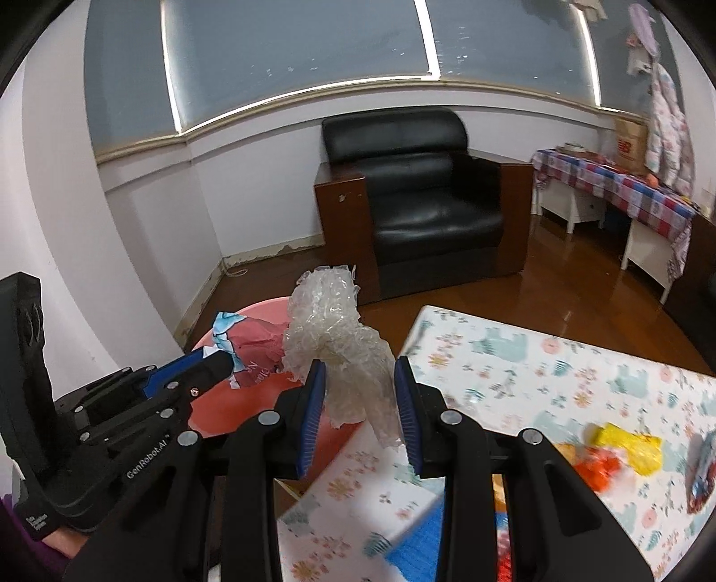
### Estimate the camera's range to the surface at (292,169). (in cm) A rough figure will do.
The camera depth at the surface at (292,169) is 152 centimeters.

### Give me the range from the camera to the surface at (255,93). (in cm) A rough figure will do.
The surface at (255,93) lies at roughly 120 centimeters from the camera.

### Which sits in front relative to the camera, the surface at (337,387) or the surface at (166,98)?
Of the surface at (337,387) and the surface at (166,98), the one in front from the camera's view is the surface at (337,387).

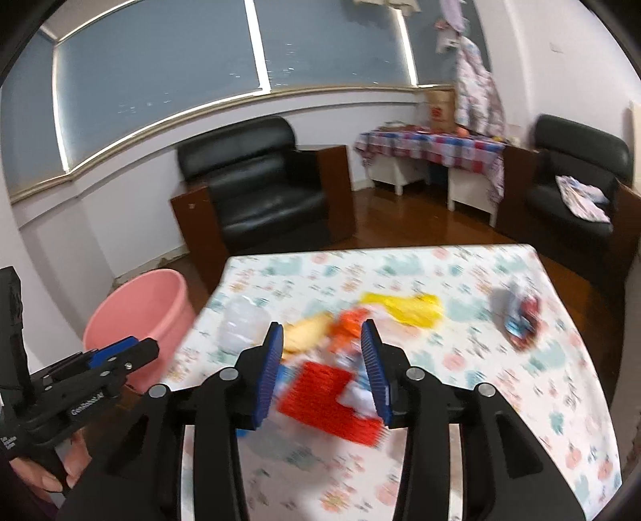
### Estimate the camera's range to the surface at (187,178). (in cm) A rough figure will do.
The camera depth at the surface at (187,178) is 131 centimeters.

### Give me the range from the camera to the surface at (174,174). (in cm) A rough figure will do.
The surface at (174,174) lies at roughly 143 centimeters from the camera.

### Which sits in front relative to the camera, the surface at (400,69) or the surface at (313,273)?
Of the surface at (400,69) and the surface at (313,273), the one in front from the camera's view is the surface at (313,273).

